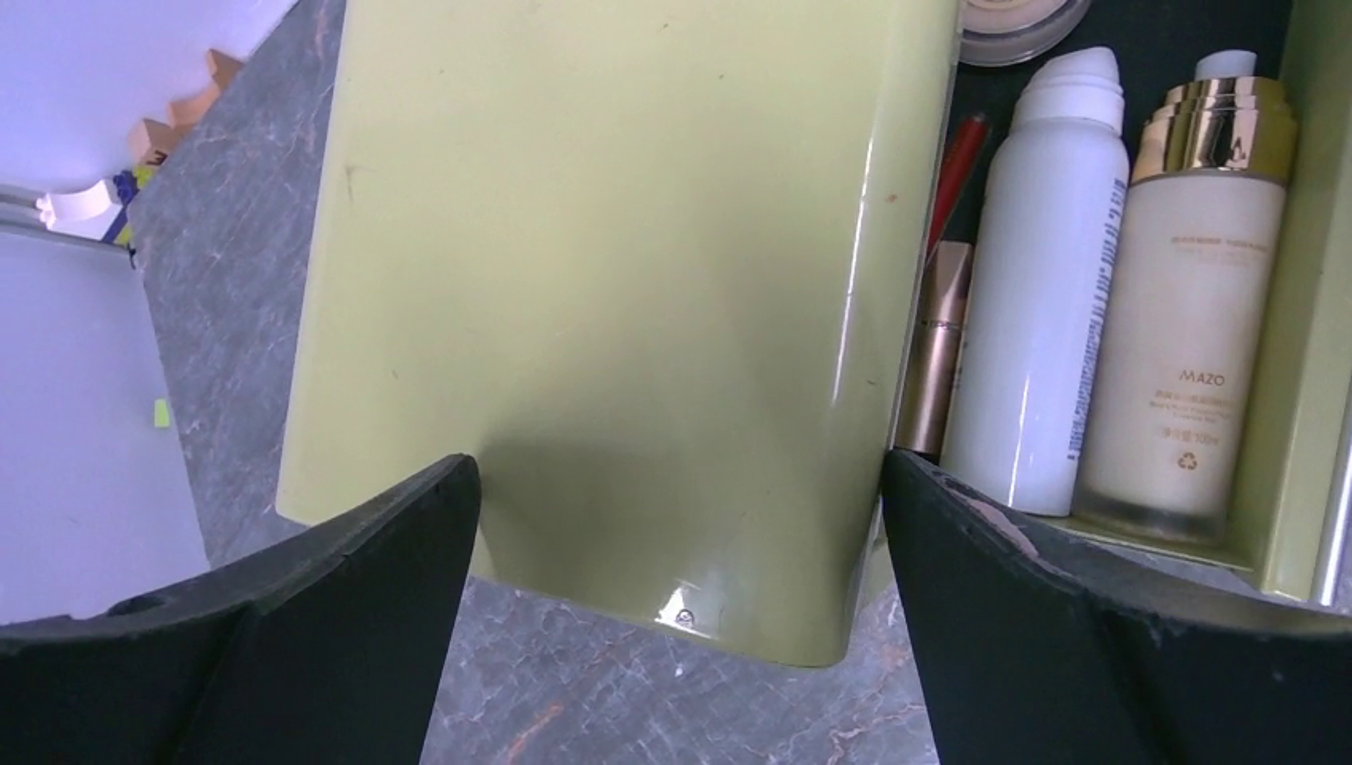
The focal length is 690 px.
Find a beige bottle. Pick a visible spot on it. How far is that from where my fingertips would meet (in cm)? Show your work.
Where the fingertips would meet: pixel (677, 470), depth ≈ 14.9 cm
Beige bottle: pixel (1218, 142), depth ≈ 20.9 cm
Forward = object depth - fingertip depth = 20.9 - 14.9 = 6.0 cm
Right of the fingertips ≈ 16.5 cm
Down from the fingertips ≈ -9.3 cm
Straight-line distance = √(forward² + right² + down²) = √(6.0² + 16.5² + (-9.3)²) = 19.9 cm
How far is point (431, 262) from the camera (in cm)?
15.5
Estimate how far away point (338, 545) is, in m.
0.09
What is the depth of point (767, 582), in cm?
13.0
